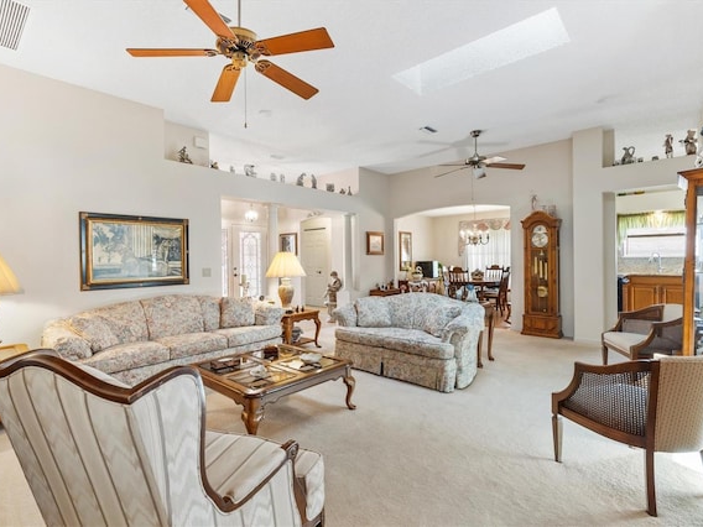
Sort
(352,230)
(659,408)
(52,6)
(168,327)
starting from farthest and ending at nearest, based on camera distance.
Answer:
(352,230)
(168,327)
(52,6)
(659,408)

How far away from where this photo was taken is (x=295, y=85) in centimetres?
247

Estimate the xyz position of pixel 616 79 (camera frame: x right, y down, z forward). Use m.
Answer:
(2.79, -1.94, 3.83)

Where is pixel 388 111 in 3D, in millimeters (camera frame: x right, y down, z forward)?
(449, -1898, 4459)

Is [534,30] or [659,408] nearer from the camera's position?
[659,408]

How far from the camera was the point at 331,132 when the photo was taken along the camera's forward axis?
16.9ft

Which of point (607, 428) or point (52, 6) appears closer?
point (607, 428)

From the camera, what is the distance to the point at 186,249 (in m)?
4.53

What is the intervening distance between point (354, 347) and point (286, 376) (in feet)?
5.19

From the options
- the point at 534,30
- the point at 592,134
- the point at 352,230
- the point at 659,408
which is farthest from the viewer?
the point at 352,230

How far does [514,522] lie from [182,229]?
4.38m

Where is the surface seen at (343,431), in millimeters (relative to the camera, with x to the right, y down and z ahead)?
(-67, 1292, 2730)

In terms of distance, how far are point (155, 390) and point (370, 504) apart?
158 cm

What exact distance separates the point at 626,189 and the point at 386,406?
4.64 meters

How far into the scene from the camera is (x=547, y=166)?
591cm

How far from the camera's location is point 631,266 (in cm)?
798

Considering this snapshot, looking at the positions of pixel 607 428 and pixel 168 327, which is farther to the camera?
pixel 168 327

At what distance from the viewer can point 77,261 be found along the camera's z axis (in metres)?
3.67

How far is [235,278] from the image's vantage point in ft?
25.6

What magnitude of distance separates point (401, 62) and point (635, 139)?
4.85 meters

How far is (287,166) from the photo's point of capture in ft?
22.9

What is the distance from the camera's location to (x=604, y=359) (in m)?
3.91

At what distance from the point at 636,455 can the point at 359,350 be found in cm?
251
